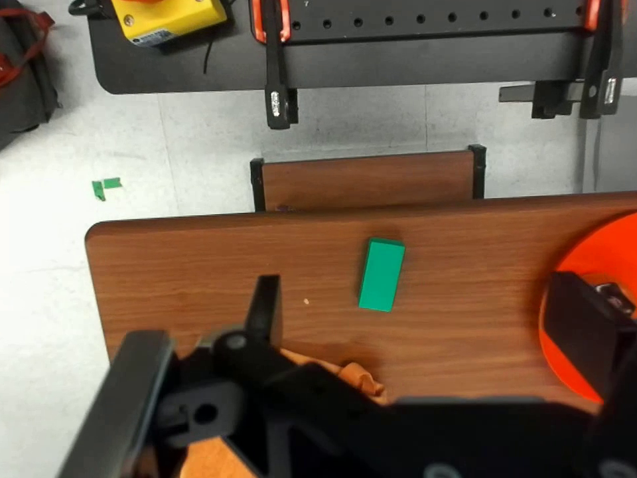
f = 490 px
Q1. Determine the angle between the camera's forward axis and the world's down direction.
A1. 17°

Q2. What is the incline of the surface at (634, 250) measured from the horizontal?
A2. 13°

